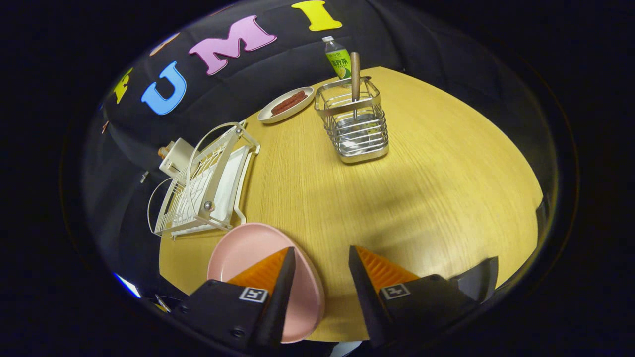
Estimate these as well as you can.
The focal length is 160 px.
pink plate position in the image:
(243, 253)
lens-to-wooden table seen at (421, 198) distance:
15.3 cm
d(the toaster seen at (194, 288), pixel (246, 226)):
toaster not found
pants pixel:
no pants visible
